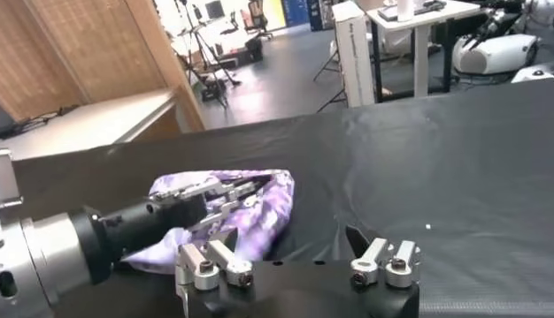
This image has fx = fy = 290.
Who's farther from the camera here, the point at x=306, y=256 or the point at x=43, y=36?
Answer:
That would be the point at x=43, y=36.
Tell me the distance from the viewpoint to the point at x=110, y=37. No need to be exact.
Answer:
About 1508 mm from the camera.
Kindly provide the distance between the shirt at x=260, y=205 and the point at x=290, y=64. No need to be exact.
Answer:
It's about 4229 mm.
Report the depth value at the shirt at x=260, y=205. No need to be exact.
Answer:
It's about 391 mm away.
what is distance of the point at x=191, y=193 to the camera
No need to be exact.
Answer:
Roughly 334 mm from the viewpoint.
